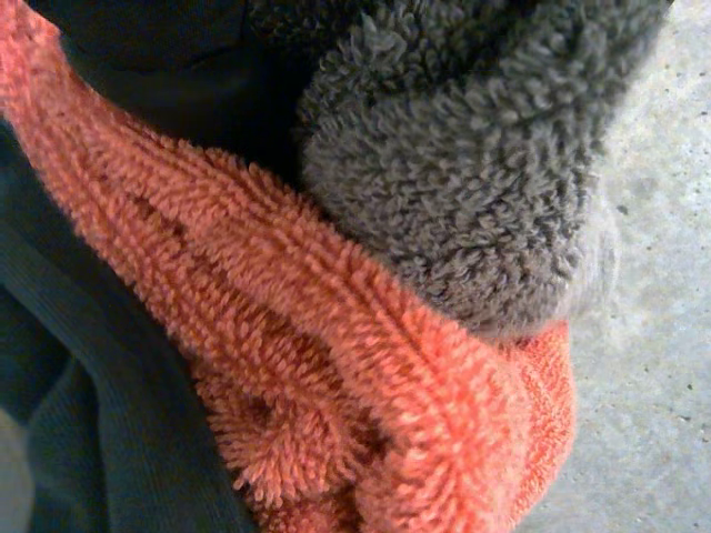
Prompt: What's the distance from my viewpoint to the spot at (637,128) in centimetres? Return JSON.
Response: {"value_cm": 48.9}

Prompt: Camera distance of the spot at (683,139) in centimetres? Return JSON.
Response: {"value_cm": 48.0}

Prompt: Let me know the depth of the spot at (627,133). (Unit: centimetres) Return JSON.
Response: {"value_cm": 49.2}

Prompt: Estimate the camera's range to the spot at (650,378). (Unit: centimetres) Return JSON.
Response: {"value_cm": 52.3}

Prompt: How far back from the lens is the spot at (680,283) in centimetres? Return JSON.
Response: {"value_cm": 50.1}

Prompt: Estimate the camera's range to the spot at (653,82). (Unit: centimetres) Return JSON.
Response: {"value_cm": 47.9}

Prompt: How far is the spot at (650,150) from where the picture was taken in centimetres? Return JSON.
Response: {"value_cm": 48.9}

